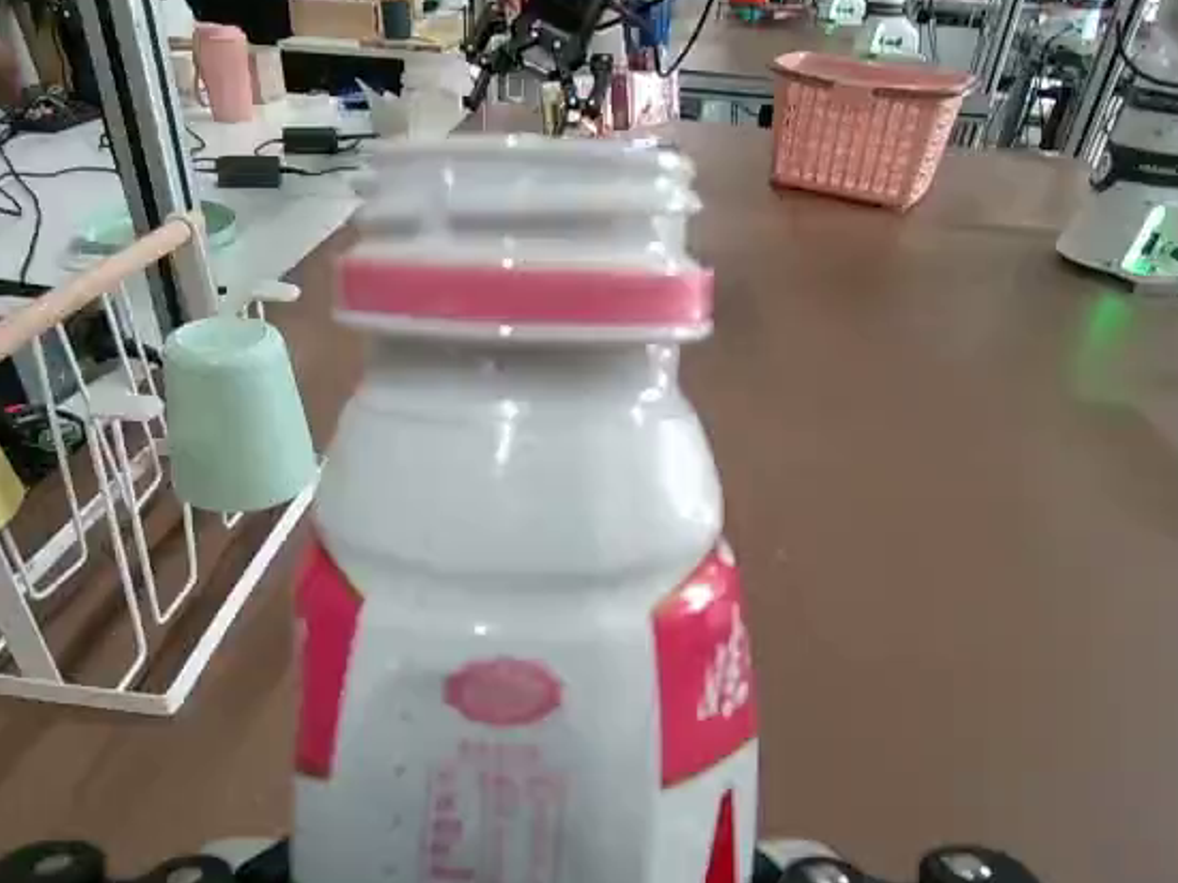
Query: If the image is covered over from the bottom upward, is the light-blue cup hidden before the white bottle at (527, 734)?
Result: no
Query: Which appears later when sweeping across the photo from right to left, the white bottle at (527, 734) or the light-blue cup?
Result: the light-blue cup
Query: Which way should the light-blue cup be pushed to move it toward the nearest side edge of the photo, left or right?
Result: left
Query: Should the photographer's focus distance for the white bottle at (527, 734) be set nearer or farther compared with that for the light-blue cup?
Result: nearer
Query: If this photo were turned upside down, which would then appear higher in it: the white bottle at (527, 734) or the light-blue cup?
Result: the white bottle
